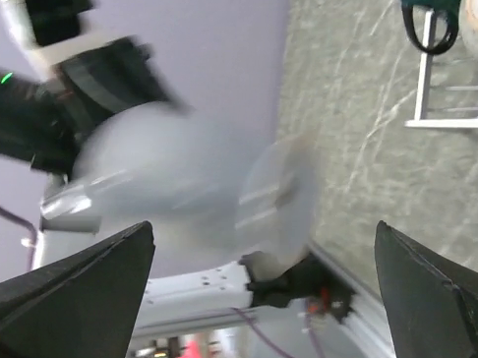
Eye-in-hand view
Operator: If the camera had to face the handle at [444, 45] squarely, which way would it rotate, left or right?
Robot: Right.
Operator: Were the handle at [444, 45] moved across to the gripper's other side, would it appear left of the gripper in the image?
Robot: Yes.
